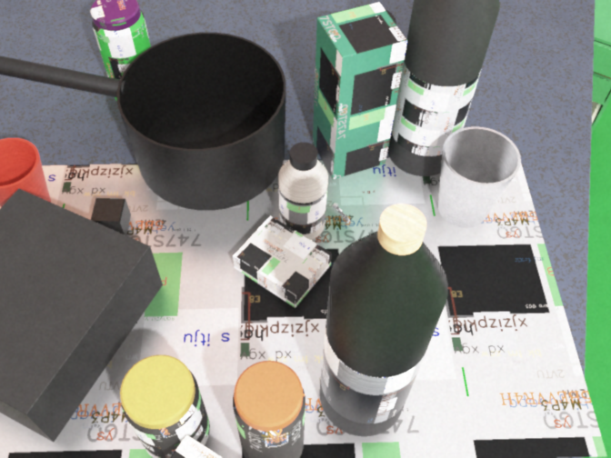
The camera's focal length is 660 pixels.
Camera distance of the box @ (282, 261)? In cm, please. Leave out the unit.
74.3
I'd like the distance from the camera to the pot @ (189, 113). In cm, please. Leave out the unit.
90.4
Depth difference? point (595, 329) vs. the bottle @ (303, 191). In cm, please. Leave out the unit.
105.5
does point (415, 343) sit closer to the lens than point (40, 288) does
yes
As seen in the photo, which lies farther from the camera: point (420, 52) or point (85, 42)?
point (85, 42)
From where this photo was taken, how far away is point (534, 410)? In cm, please. Leave out the unit.
67.9
Please estimate how far the bottle @ (303, 191) lies from the box @ (282, 261). In cm, please. Leave out the unit.
8.6
